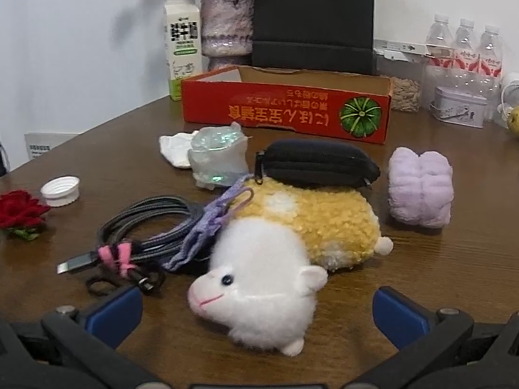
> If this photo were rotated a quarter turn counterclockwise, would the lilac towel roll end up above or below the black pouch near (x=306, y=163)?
above
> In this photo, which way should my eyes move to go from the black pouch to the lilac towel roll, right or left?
right
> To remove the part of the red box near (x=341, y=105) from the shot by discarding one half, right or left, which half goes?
right
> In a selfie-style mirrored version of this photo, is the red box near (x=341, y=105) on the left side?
yes
